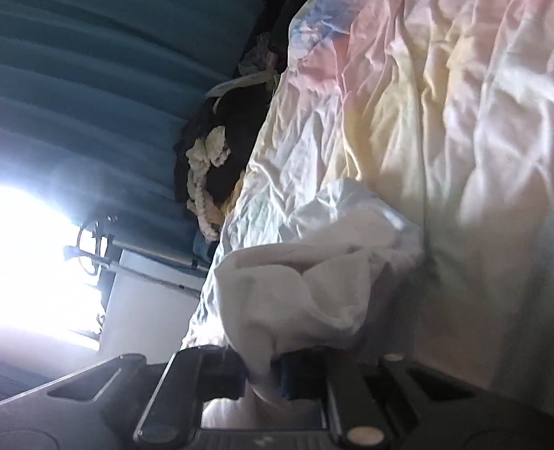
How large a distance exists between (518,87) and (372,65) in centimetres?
33.0

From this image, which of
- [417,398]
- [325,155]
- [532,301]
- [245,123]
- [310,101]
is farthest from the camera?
[245,123]

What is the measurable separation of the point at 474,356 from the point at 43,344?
2.156 meters

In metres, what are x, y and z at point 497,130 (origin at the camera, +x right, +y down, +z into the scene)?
(0.174, -0.077, 0.230)

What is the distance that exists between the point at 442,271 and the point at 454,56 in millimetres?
240

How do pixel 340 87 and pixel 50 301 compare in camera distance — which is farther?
pixel 50 301

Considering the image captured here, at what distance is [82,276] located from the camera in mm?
1761

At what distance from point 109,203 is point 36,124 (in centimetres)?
60.1

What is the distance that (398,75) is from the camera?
1.378 feet

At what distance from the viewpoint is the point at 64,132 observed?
1.525m

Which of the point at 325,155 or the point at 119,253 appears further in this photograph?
the point at 119,253

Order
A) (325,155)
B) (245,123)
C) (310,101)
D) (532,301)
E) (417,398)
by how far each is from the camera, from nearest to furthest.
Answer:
(417,398)
(532,301)
(325,155)
(310,101)
(245,123)

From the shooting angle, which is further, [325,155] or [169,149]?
[169,149]

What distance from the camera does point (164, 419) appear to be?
5.7 centimetres

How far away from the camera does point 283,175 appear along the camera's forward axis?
674mm

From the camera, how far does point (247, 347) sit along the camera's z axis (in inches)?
3.84

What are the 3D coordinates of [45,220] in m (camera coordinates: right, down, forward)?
(-1.250, -0.045, 1.610)

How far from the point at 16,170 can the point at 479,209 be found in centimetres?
193.9

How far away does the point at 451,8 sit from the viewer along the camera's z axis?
34.8cm

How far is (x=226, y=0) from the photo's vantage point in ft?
5.683

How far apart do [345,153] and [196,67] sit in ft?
4.984

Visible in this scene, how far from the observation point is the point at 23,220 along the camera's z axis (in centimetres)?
156.5

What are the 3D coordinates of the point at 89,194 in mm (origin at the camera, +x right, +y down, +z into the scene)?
(-945, -169, 1596)
